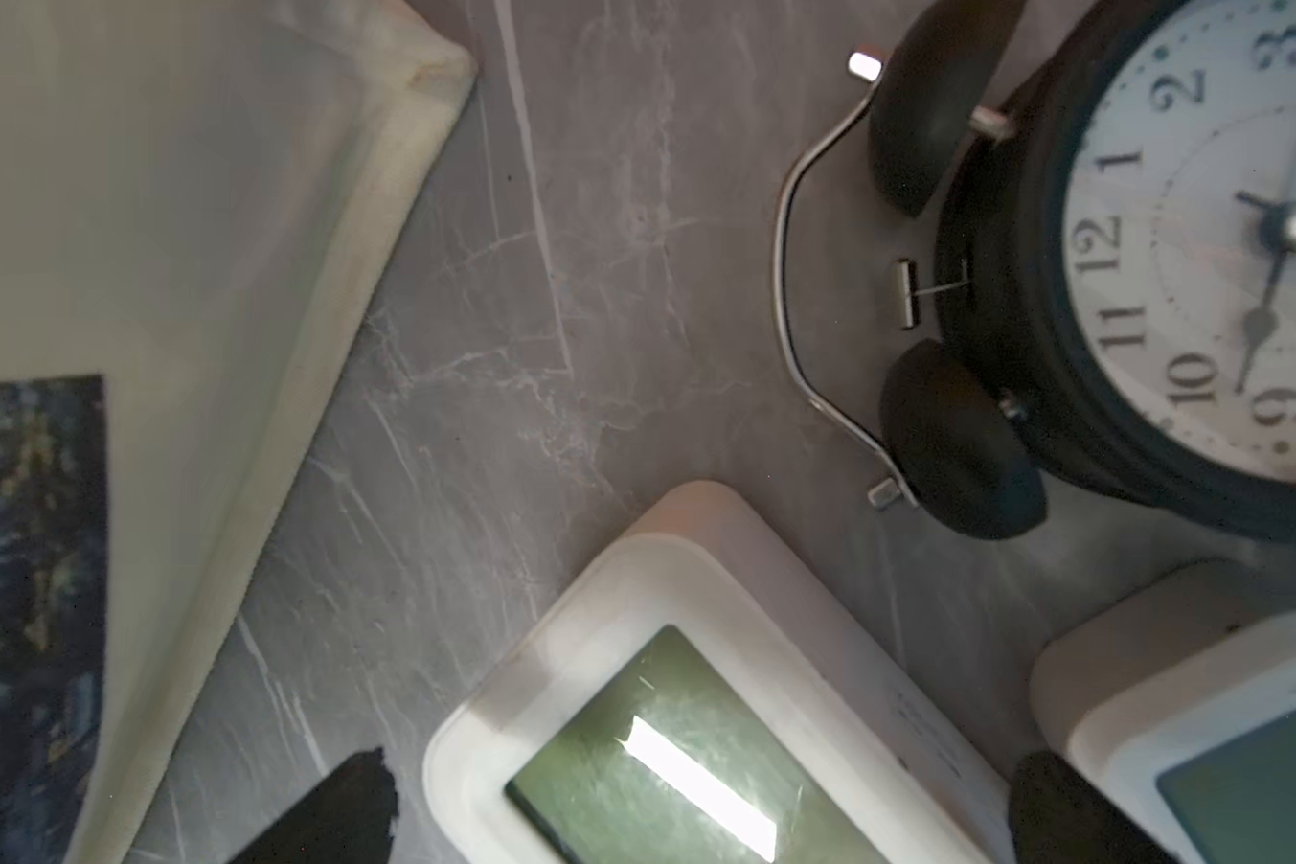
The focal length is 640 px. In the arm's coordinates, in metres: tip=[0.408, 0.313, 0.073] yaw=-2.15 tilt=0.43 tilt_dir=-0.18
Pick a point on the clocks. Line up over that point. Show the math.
Clocks: at (696, 758)
Spot straight below the gripper: (718, 751)
Error right in the image ≈ -0.003 m
Error up in the image ≈ -0.001 m
Image right, in the arm's axes = (cos(yaw), sin(yaw)) = (cos(-2.15), sin(-2.15)) = (-0.547, -0.837)
Image up, in the arm's axes = (-sin(yaw), cos(yaw)) = (0.837, -0.547)
Move = error right × image right + error up × image up = -0.003 × (-0.547, -0.837) + (-0.001) × (0.837, -0.547) = (0.001, 0.003) m
New position = tip + move = (0.408, 0.313) + (0.001, 0.003) = (0.409, 0.316) m
Length of the move = √(0.001² + 0.003²) = 0.003 m
Already lined up (within 0.02 m)? 0.003 < 0.02, so yes
